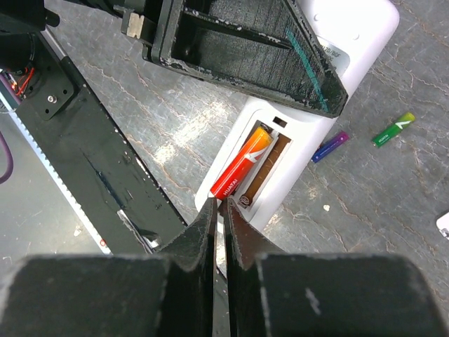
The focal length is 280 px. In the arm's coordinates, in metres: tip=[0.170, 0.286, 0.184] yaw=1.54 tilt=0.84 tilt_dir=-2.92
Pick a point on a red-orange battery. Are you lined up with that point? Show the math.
Red-orange battery: at (242, 161)
Where the gripper would land if lowered vertically: (259, 172)
Offset right in the picture: about 0.013 m, ignoring height (the point only appears left of the landing spot because of the viewpoint)
Offset up in the picture: about 0.022 m
Picture right, in the arm's axes = (cos(yaw), sin(yaw)) = (cos(1.54), sin(1.54)) = (0.031, 1.000)
Picture up, in the arm's axes = (-sin(yaw), cos(yaw)) = (-1.000, 0.031)
Move = offset right * picture right + offset up * picture up = 0.013 * (0.031, 1.000) + 0.022 * (-1.000, 0.031) = (-0.022, 0.014) m
Target = tip + move = (0.170, 0.286) + (-0.022, 0.014) = (0.148, 0.300) m
Length of the move = sqrt((-0.022)^2 + 0.014^2) = 0.026 m
Lined up (within 0.02 m)? 0.026 >= 0.02, so no
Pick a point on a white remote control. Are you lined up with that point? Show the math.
White remote control: at (309, 133)
Where the gripper would land if lowered vertically: (259, 172)
Offset right in the picture: about 0.046 m
Offset up in the picture: about 0.036 m
Picture right, in the arm's axes = (cos(yaw), sin(yaw)) = (cos(1.54), sin(1.54)) = (0.031, 1.000)
Picture up, in the arm's axes = (-sin(yaw), cos(yaw)) = (-1.000, 0.031)
Move = offset right * picture right + offset up * picture up = 0.046 * (0.031, 1.000) + 0.036 * (-1.000, 0.031) = (-0.035, 0.047) m
Target = tip + move = (0.170, 0.286) + (-0.035, 0.047) = (0.135, 0.333) m
Length of the move = sqrt((-0.035)^2 + 0.047^2) = 0.059 m
Lined up (within 0.02 m)? 0.059 >= 0.02, so no
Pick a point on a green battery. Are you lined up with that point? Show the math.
Green battery: at (393, 129)
Where the gripper would land if lowered vertically: (259, 172)
Offset right in the picture: about 0.134 m
Offset up in the picture: about 0.046 m
Picture right, in the arm's axes = (cos(yaw), sin(yaw)) = (cos(1.54), sin(1.54)) = (0.031, 1.000)
Picture up, in the arm's axes = (-sin(yaw), cos(yaw)) = (-1.000, 0.031)
Move = offset right * picture right + offset up * picture up = 0.134 * (0.031, 1.000) + 0.046 * (-1.000, 0.031) = (-0.042, 0.135) m
Target = tip + move = (0.170, 0.286) + (-0.042, 0.135) = (0.128, 0.421) m
Length of the move = sqrt((-0.042)^2 + 0.135^2) = 0.141 m
Lined up (within 0.02 m)? 0.141 >= 0.02, so no
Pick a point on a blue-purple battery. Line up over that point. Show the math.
Blue-purple battery: at (330, 146)
Where the gripper would land if lowered vertically: (259, 172)
Offset right in the picture: about 0.075 m
Offset up in the picture: about 0.030 m
Picture right, in the arm's axes = (cos(yaw), sin(yaw)) = (cos(1.54), sin(1.54)) = (0.031, 1.000)
Picture up, in the arm's axes = (-sin(yaw), cos(yaw)) = (-1.000, 0.031)
Move = offset right * picture right + offset up * picture up = 0.075 * (0.031, 1.000) + 0.030 * (-1.000, 0.031) = (-0.028, 0.076) m
Target = tip + move = (0.170, 0.286) + (-0.028, 0.076) = (0.142, 0.362) m
Length of the move = sqrt((-0.028)^2 + 0.076^2) = 0.081 m
Lined up already (within 0.02 m)? 0.081 >= 0.02, so no
